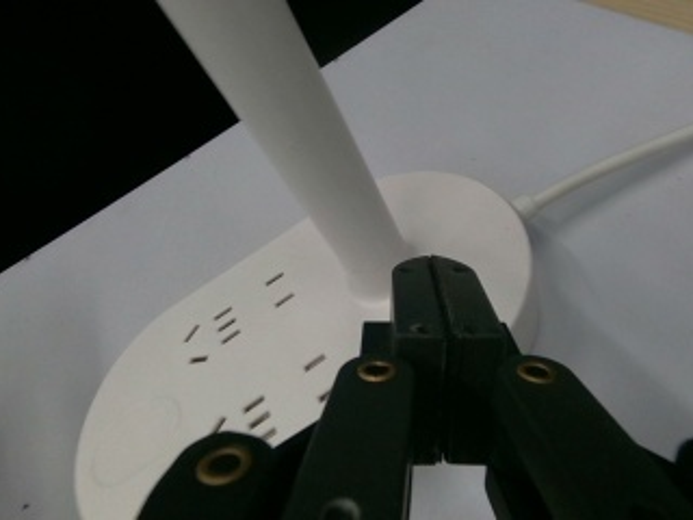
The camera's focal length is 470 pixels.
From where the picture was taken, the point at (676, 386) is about 13.7 centimeters away.
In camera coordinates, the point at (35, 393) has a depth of 25.6 centimeters.
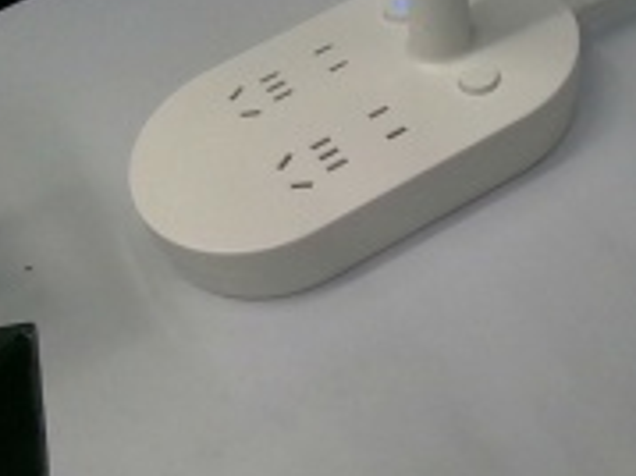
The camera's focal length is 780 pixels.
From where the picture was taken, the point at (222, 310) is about 28.3 centimeters away.
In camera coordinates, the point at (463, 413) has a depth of 24.0 centimeters.
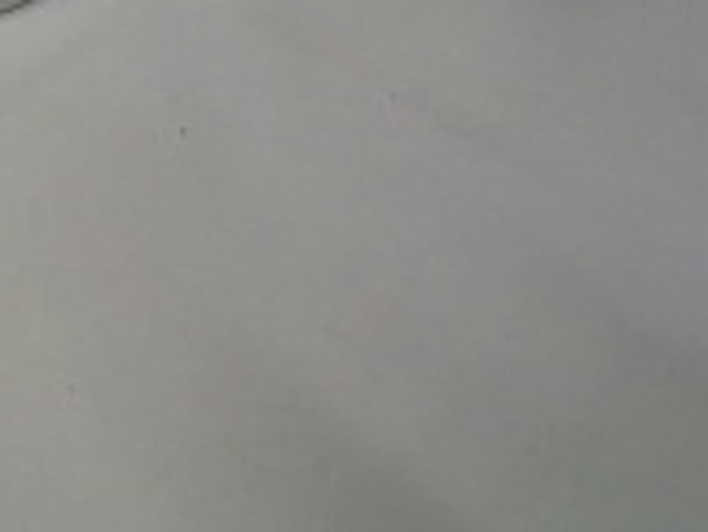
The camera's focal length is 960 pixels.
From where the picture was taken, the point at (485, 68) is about 28.9 centimeters away.
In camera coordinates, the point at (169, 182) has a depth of 28.4 centimeters.
